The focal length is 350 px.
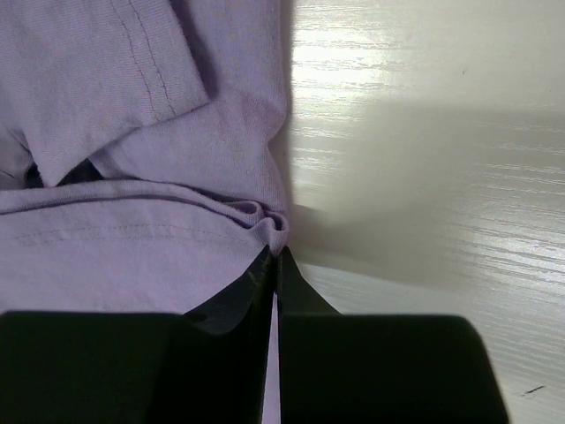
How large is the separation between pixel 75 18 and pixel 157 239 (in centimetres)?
8.8

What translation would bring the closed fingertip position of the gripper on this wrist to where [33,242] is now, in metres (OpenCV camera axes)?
(-0.119, -0.003, 0.018)

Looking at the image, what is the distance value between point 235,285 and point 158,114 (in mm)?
65

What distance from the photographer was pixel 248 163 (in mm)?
128

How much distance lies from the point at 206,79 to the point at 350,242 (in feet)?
0.259

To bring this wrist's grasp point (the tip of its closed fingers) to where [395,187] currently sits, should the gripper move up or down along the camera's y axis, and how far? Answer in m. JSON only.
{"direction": "up", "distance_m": 0.027}

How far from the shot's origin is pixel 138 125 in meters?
0.123

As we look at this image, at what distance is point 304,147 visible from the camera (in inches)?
4.88

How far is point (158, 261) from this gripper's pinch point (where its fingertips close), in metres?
0.059

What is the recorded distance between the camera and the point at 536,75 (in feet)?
0.300

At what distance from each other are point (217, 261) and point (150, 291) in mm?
50

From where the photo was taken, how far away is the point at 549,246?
4.28 inches

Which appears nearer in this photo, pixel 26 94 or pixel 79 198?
pixel 26 94

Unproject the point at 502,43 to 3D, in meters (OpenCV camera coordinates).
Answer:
(0.057, -0.044, 0.091)

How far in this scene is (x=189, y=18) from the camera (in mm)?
108

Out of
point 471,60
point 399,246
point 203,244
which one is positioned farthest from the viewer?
point 203,244

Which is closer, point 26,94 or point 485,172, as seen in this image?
point 485,172

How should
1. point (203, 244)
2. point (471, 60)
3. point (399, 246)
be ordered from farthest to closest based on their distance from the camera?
point (203, 244) > point (399, 246) > point (471, 60)

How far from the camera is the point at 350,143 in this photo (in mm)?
118

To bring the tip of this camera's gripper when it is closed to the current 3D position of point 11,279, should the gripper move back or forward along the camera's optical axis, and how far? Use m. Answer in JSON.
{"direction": "forward", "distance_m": 0.044}

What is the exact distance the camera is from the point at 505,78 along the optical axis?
3.71 inches

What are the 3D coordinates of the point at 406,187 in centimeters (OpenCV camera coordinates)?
(3.9, -0.7, 11.7)

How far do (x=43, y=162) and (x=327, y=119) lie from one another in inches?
4.51

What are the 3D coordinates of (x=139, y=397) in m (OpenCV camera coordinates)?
(-0.013, 0.016, 0.029)

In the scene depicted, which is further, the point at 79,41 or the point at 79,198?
the point at 79,198

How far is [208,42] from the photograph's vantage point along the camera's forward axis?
0.365ft

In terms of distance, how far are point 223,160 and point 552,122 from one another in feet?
0.339
